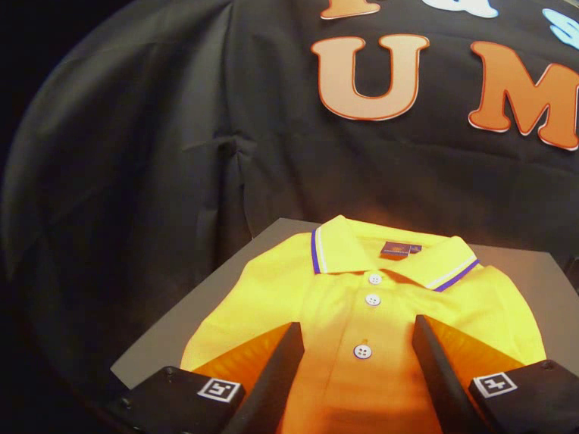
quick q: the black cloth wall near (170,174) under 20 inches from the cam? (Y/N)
N

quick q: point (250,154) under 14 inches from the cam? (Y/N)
N

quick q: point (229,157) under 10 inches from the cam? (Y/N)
N

